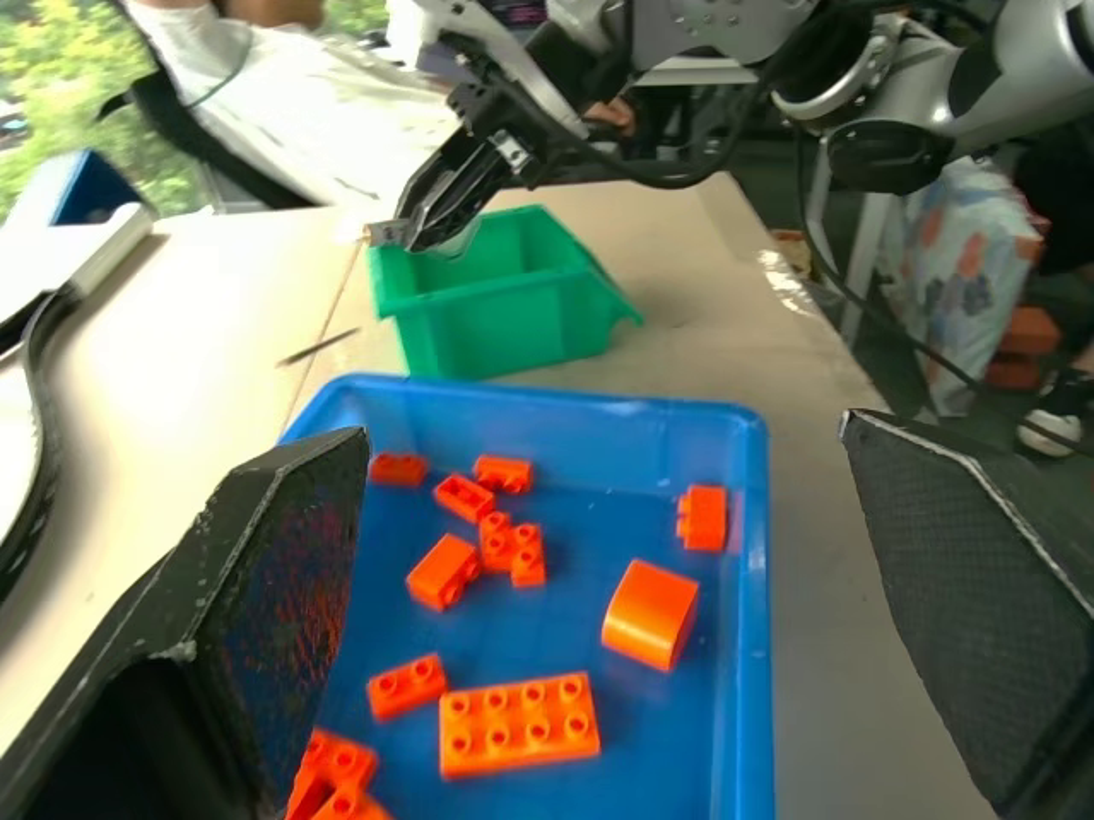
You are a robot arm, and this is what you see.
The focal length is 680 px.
1. In this photo, which way must the orange brick at [537, 721] travel vertically to reach the green bin at [525, 299]: up or down?
up
2. Is the orange brick at [537, 721] farther from or closer to the camera than the green bin at [525, 299]? State which.
closer
3. The orange brick at [537, 721] narrower than 5.5 centimeters? Reply YES or NO.
YES
